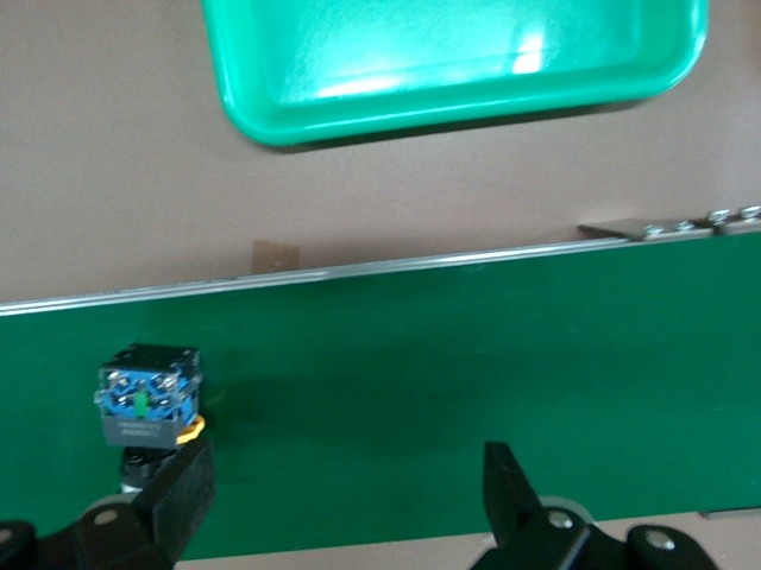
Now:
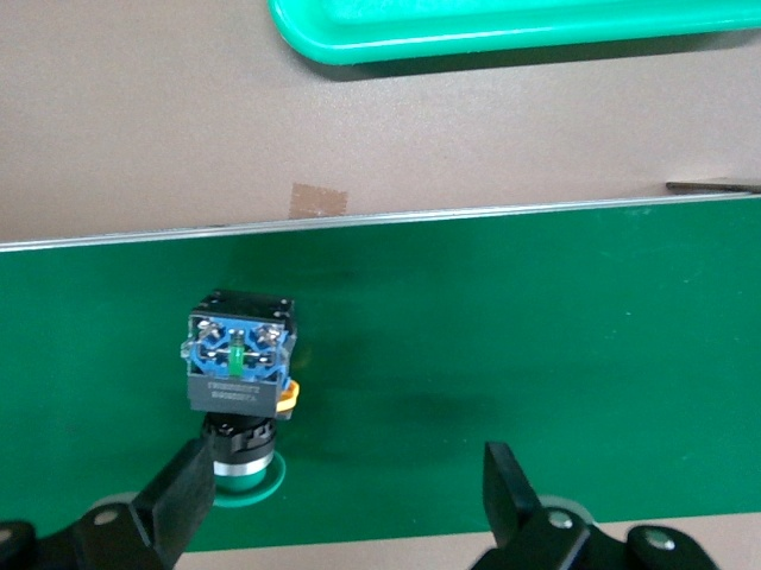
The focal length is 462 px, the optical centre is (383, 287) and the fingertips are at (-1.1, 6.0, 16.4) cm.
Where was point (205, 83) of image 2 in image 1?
[175, 160]
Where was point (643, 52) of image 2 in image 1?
[546, 118]
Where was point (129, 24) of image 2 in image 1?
[111, 116]
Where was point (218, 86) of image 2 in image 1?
[186, 162]
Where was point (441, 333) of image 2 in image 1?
[367, 368]
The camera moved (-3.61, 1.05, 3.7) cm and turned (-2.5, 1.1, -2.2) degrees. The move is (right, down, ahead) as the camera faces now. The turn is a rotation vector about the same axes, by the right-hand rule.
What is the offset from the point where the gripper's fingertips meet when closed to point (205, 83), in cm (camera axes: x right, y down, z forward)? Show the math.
In image 1: (175, 160)
Lens distortion: small
With the camera's turn undone = (175, 160) rotated by (2.5, -1.1, 2.2) degrees = (167, 129)
Shift in y = 129 − 83 = 46 px
Pixels from centre = 129 − 287 = -158 px
Depth = (focal length × move down − pixels from centre × move ahead) ÷ shift = (462 × 1.05 − (-158) × 3.7) ÷ 46 = (485.1 − (-584.6)) ÷ 46 = 1069.7 ÷ 46 = 23.3 cm
Right of the camera ≈ -9.1 cm
Down from the camera ≈ -10.4 cm
From the fingertips = (right, down, depth) − fingertips = (-9.1, -10.4, 23.3) − (-1.1, 6.0, 16.4) = (-8.0, -16.4, 6.9) cm
Is that point where the fingertips would close? no
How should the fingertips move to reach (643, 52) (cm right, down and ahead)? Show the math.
In image 1: (546, 118)
Lens distortion: small
With the camera's turn undone = (546, 118) rotated by (2.5, -1.1, 2.2) degrees = (546, 102)
Shift in x = 546 − 643 = -97 px
Pixels from centre = 546 − 383 = 163 px
Depth = (focal length × move right − pixels from centre × move ahead) ÷ shift = (462 × (-3.61) − 163 × 3.7) ÷ (-97) = (-1667.82 − 603.1) ÷ (-97) = -2270.92 ÷ (-97) = 23.4 cm
Right of the camera ≈ 13.4 cm
Down from the camera ≈ -12.1 cm
From the fingertips = (right, down, depth) − fingertips = (13.4, -12.1, 23.4) − (-1.1, 6.0, 16.4) = (14.5, -18.1, 7.0) cm
Is that point where the fingertips would close? no
